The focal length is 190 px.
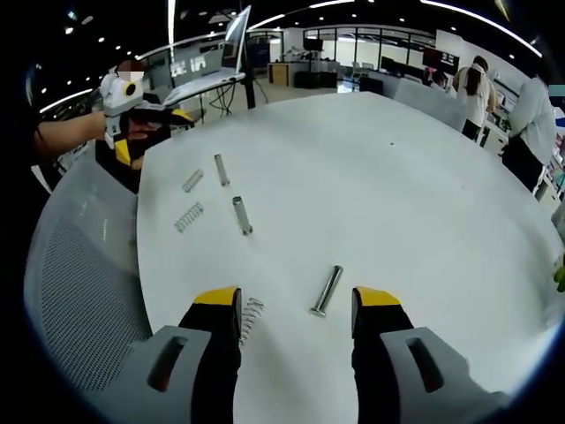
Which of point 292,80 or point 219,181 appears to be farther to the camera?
point 292,80

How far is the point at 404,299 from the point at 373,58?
20.183ft

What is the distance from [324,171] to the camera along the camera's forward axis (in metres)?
0.332

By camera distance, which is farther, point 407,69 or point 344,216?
point 407,69

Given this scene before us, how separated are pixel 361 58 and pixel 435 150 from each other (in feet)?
18.749

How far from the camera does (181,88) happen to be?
1.646 feet

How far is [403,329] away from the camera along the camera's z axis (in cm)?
5.7

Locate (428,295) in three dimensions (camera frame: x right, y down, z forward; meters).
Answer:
(0.168, 0.105, 0.164)

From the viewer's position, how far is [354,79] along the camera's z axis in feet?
13.809

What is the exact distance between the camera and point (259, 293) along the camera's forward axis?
0.185 metres

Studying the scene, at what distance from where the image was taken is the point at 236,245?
230 millimetres

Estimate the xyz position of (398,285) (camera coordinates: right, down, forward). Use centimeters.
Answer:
(12.6, 9.0, 18.0)

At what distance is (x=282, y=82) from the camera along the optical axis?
4.241 meters

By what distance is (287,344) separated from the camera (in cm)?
14.7

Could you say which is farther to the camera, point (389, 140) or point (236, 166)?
point (389, 140)

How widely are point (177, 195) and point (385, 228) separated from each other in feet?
1.157

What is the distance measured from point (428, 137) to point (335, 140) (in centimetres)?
39.3
